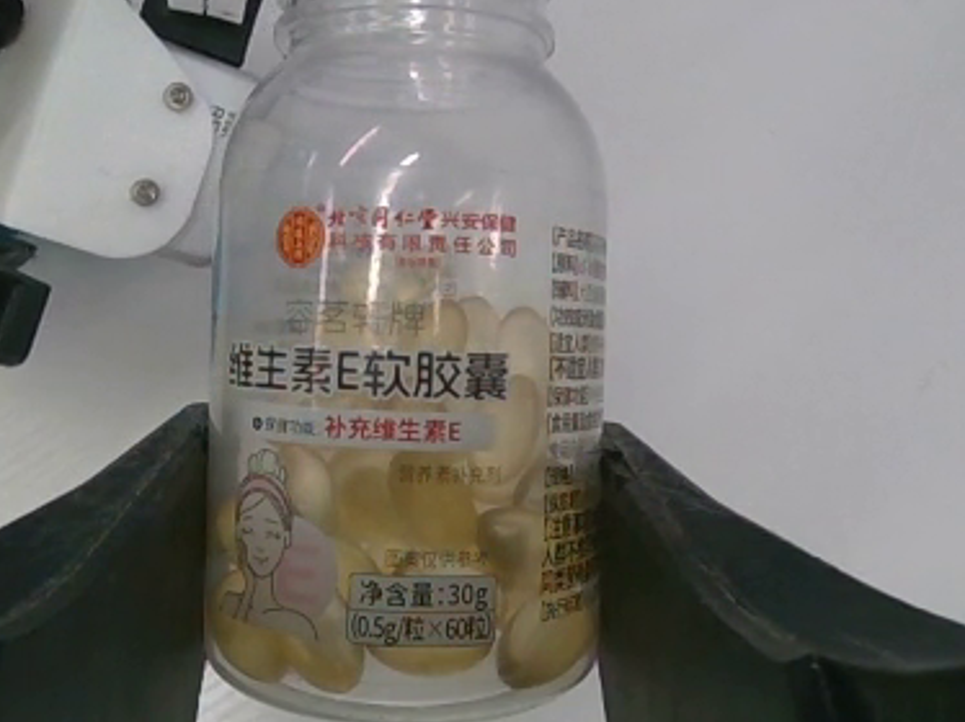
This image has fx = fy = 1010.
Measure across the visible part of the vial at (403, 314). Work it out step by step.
Real span ≈ 4.6 cm
Edge pixels: (216, 310), (603, 320)
Apparent span = √((603 − 216)² + (320 − 310)²) = 387 px
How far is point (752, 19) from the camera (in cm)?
42.6
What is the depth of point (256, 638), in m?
0.111
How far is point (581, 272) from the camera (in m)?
0.119
